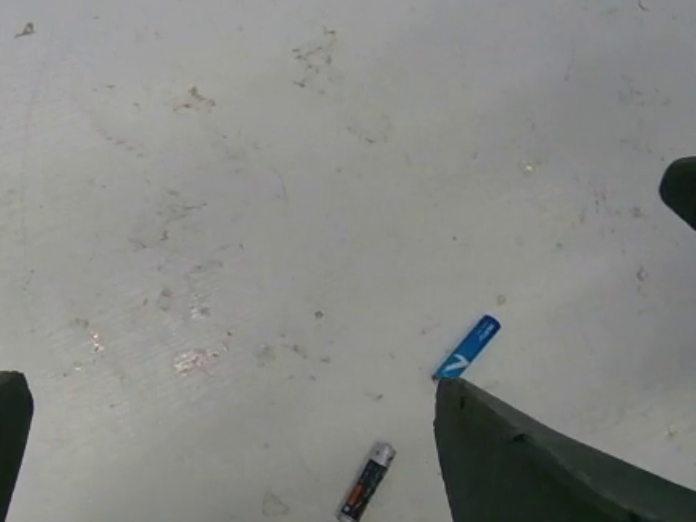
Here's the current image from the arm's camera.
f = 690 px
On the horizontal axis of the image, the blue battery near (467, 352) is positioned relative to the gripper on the right.
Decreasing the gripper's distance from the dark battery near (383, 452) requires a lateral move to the right.
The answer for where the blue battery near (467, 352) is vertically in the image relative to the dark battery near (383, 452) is up.
